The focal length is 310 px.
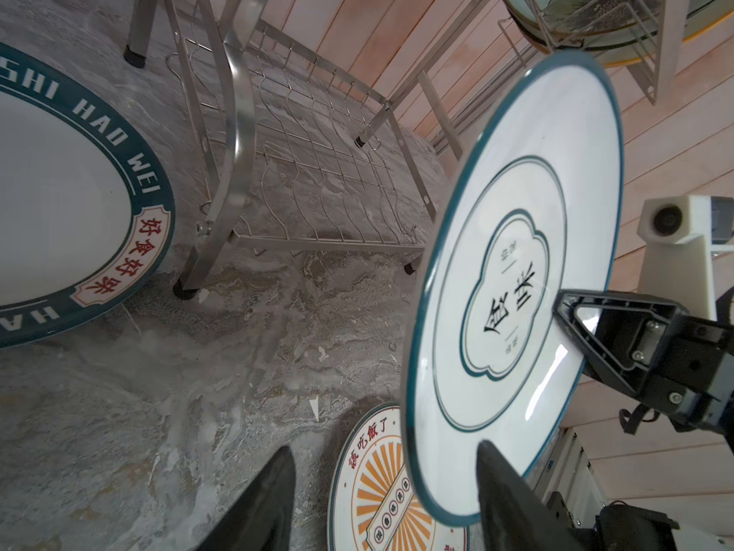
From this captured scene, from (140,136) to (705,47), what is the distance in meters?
0.841

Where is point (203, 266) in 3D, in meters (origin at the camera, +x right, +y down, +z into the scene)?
(-0.112, -0.006, 0.223)

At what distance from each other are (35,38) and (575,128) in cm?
39.7

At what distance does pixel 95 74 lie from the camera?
0.284 m

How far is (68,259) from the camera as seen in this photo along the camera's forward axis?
0.708ft

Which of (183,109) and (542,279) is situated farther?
(183,109)

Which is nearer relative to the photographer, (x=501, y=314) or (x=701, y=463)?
(x=501, y=314)

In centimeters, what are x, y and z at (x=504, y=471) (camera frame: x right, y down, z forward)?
(3.6, 4.7, 7.6)

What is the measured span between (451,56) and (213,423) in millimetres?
703

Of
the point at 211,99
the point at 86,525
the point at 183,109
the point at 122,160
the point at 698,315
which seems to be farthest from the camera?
the point at 211,99

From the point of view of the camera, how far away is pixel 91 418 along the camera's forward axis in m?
0.190

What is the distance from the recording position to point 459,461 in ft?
0.450

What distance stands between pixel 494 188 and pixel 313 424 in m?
0.240

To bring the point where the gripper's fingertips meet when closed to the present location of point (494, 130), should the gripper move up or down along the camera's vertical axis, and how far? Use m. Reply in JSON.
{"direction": "up", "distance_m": 0.095}

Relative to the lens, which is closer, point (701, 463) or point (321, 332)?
point (321, 332)

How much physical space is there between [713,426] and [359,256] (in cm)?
34.1

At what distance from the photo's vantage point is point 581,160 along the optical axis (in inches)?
6.10

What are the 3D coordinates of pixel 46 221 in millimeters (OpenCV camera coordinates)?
(-210, -33, 219)

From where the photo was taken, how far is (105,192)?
0.246 meters

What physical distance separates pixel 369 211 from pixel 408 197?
5.38 inches

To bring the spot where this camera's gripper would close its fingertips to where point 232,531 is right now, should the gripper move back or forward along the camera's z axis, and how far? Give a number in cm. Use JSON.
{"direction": "back", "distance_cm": 3.3}

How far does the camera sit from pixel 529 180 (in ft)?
0.441

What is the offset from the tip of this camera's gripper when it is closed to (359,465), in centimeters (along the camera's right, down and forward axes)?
(-1.2, 10.8, 18.2)

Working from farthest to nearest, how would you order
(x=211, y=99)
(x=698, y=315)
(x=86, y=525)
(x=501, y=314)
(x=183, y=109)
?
1. (x=211, y=99)
2. (x=183, y=109)
3. (x=698, y=315)
4. (x=86, y=525)
5. (x=501, y=314)

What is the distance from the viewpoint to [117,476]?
0.608 feet

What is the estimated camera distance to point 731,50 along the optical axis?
47.9cm

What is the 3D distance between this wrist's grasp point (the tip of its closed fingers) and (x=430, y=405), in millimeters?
25
